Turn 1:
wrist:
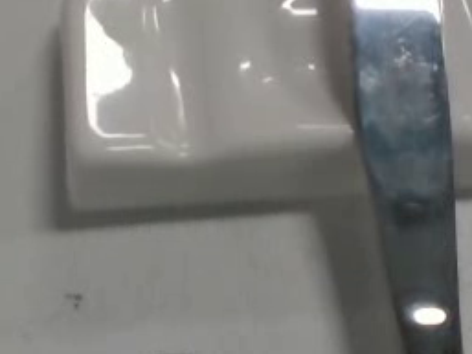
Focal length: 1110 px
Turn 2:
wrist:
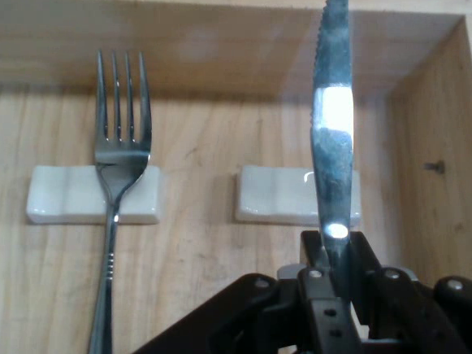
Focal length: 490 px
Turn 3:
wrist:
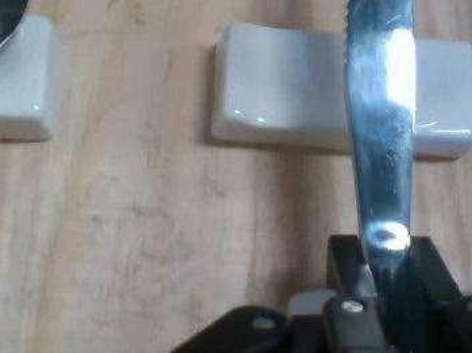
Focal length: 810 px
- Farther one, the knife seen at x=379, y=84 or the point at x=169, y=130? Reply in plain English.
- When the knife seen at x=379, y=84 and the point at x=169, y=130 are compared by camera distance, the farther is the point at x=169, y=130.
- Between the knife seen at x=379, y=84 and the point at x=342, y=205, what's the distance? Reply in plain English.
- The Euclidean distance from the knife seen at x=379, y=84 to the point at x=342, y=205 measures 6.8cm.
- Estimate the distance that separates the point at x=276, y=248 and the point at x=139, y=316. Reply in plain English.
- A straight line from the point at x=276, y=248 to the point at x=139, y=316 would be 4.2cm long.
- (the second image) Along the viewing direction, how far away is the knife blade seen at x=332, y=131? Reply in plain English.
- From the lens, the knife blade seen at x=332, y=131 is about 17.2cm away.
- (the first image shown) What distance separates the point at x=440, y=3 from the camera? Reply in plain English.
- The point at x=440, y=3 lies at roughly 21.8cm from the camera.
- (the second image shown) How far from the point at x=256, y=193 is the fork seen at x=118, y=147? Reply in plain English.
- The distance separating the fork seen at x=118, y=147 and the point at x=256, y=193 is roughly 8.7cm.
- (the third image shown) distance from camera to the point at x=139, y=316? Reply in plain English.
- Relative to the camera, the point at x=139, y=316 sits at a depth of 22.3cm.
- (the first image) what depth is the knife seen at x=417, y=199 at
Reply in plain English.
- The depth of the knife seen at x=417, y=199 is 20.7cm.
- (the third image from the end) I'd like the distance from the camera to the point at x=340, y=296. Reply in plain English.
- The camera depth at the point at x=340, y=296 is 21.7cm.
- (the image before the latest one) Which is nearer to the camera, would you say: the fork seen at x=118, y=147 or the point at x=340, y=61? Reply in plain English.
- Of the fork seen at x=118, y=147 and the point at x=340, y=61, the camera is closer to the point at x=340, y=61.
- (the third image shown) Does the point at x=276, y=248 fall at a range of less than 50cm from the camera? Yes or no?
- yes
